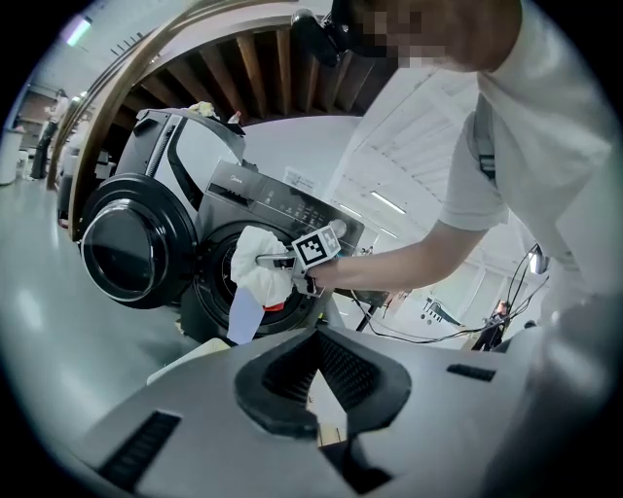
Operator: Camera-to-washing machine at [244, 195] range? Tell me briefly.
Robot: Approximately 451 millimetres.
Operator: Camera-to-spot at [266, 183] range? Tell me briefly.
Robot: Approximately 450 millimetres.
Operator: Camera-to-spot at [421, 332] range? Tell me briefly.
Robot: Approximately 2017 millimetres.
